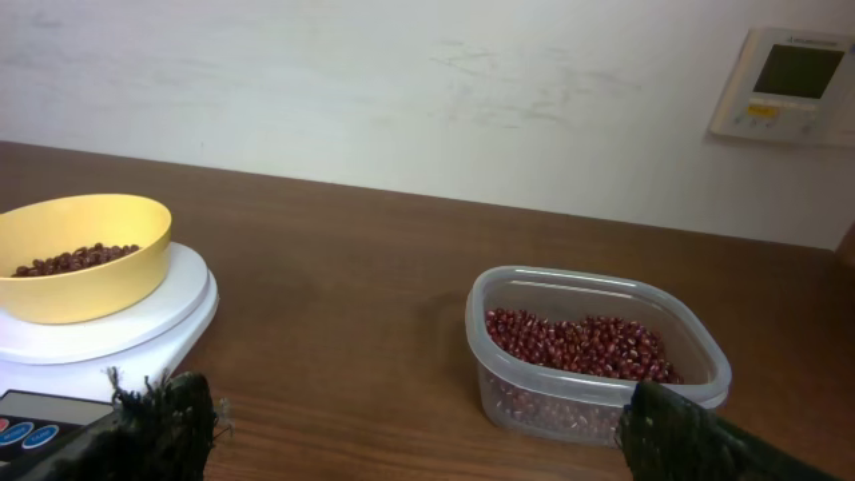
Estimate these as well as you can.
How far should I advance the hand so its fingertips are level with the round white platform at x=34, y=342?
14.6 cm
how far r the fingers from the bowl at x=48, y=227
37.4 cm
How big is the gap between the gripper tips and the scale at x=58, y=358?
29.0 cm
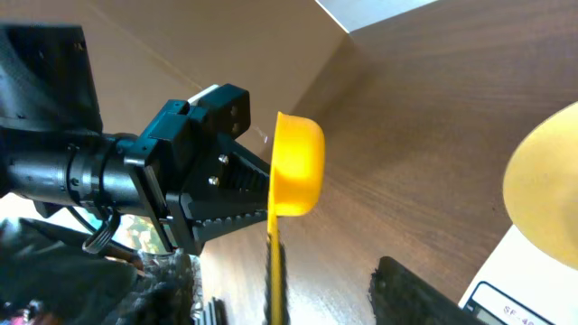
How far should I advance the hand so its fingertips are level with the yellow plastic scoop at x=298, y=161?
7.4 cm
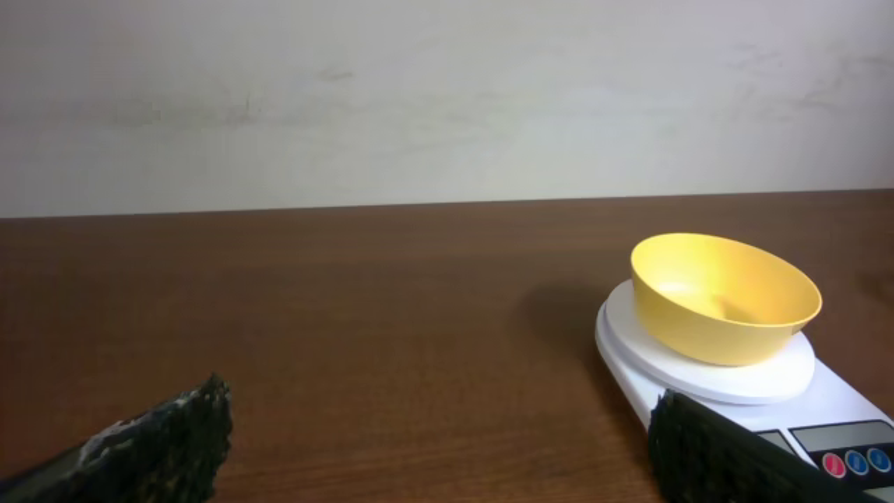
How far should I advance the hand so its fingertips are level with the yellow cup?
23.5 cm
